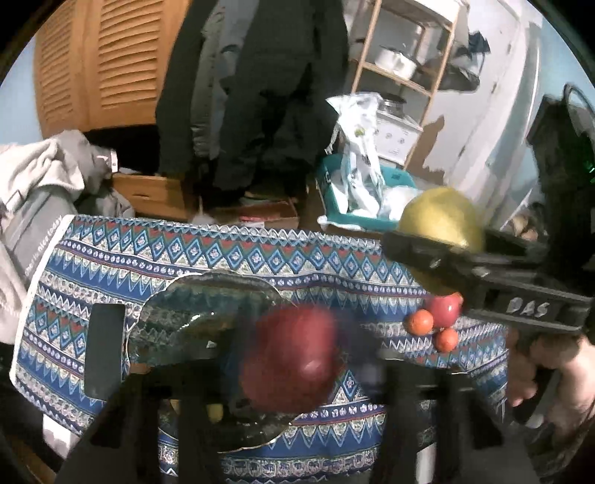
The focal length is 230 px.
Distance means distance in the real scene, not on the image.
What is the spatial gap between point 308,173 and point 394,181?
1.149 feet

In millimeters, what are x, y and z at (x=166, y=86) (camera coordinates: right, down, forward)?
(-316, -400, 379)

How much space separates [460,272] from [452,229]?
0.148 ft

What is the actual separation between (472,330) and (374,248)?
12.57 inches

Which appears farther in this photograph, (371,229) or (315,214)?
(315,214)

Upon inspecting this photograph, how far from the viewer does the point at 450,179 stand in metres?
1.620

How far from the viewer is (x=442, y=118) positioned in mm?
1233

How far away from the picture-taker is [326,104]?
0.477m

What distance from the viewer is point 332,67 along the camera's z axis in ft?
1.391

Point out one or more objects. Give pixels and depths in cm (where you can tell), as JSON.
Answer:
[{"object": "dark flat rectangle", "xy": [105, 350]}, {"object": "red apple", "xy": [288, 359], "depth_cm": 8.5}, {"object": "glass plate", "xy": [179, 317]}]

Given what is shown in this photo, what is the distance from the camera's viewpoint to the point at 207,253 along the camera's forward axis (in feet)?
1.200

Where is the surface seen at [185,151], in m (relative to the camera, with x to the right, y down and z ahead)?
(-0.290, -0.259, 0.505)

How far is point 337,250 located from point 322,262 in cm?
5.1

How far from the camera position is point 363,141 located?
0.497 meters

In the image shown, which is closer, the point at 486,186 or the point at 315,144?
the point at 315,144

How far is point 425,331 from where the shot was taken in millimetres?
336

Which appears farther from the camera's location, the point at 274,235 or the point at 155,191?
the point at 155,191

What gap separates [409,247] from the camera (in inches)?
4.61
